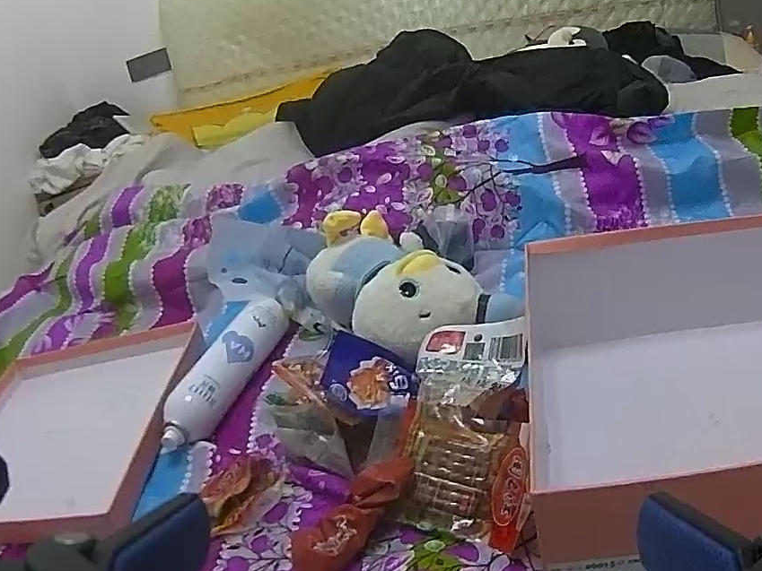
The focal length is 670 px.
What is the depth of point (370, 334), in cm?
64.5
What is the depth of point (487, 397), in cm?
52.4
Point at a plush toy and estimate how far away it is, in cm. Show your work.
Position in the image: (381, 289)
Opposite edges: (380, 344), (430, 252)
Size in pixels = √((430 - 380)² + (344 - 252)²) = 105 px
Actual size ≈ 10.4 cm
Distance from the camera = focal length × actual size / size in pixels = 670 × 10.4 / 105 = 66.4 cm
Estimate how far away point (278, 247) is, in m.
0.820
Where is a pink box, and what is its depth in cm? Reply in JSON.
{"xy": [750, 370], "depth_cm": 56.6}
